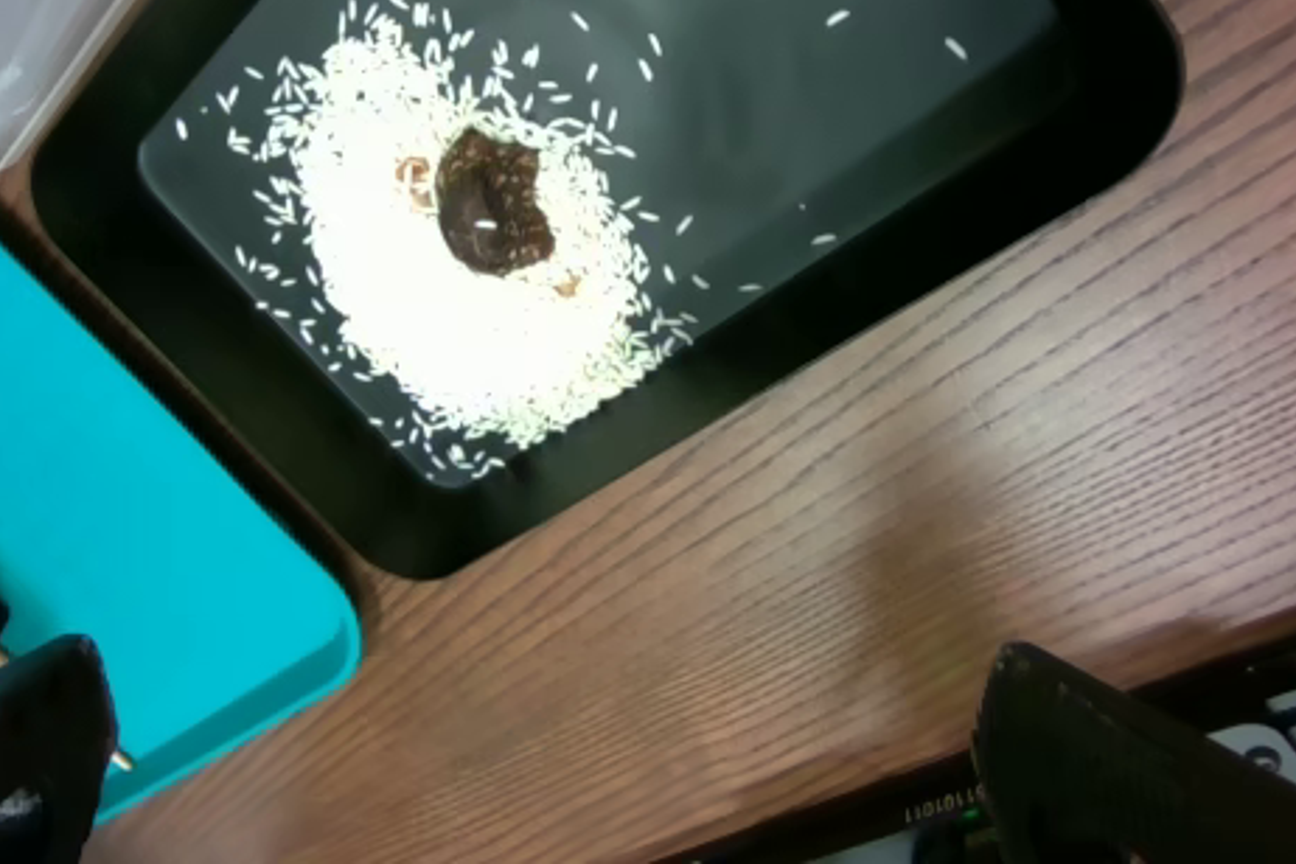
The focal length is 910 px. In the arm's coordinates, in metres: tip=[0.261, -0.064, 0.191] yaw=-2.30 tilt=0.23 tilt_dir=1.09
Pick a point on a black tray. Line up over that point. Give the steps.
Black tray: at (1025, 136)
Going straight down, the gripper lands at: (695, 169)
Gap right in the picture ≈ 0.085 m
Gap up in the picture ≈ 0.016 m
Picture right, in the arm's axes = (cos(yaw), sin(yaw)) = (cos(-2.30), sin(-2.30)) = (-0.666, -0.746)
Picture up, in the arm's axes = (-sin(yaw), cos(yaw)) = (0.746, -0.666)
Move = gap right × picture right + gap up × picture up = 0.085 × (-0.666, -0.746) + 0.016 × (0.746, -0.666) = (-0.045, -0.074) m
Target = tip + move = (0.261, -0.064) + (-0.045, -0.074) = (0.216, -0.138) m
Length of the move = √((-0.045)² + (-0.074)²) = 0.087 m
Lined up before the move (within 0.02 m)? 0.087 ≥ 0.02, so no
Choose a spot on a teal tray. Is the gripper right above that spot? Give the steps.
Teal tray: at (15, 467)
Going straight down, the gripper lands at: (695, 169)
Gap right in the picture ≈ -0.283 m
Gap up in the picture ≈ -0.152 m
Picture right, in the arm's axes = (cos(yaw), sin(yaw)) = (cos(-2.30), sin(-2.30)) = (-0.666, -0.746)
Picture up, in the arm's axes = (-sin(yaw), cos(yaw)) = (0.746, -0.666)
Move = gap right × picture right + gap up × picture up = -0.283 × (-0.666, -0.746) + (-0.152) × (0.746, -0.666) = (0.075, 0.312) m
Target = tip + move = (0.261, -0.064) + (0.075, 0.312) = (0.336, 0.248) m
Length of the move = √(0.075² + 0.312²) = 0.321 m
Lined up (within 0.02 m)? 0.321 ≥ 0.02, so no
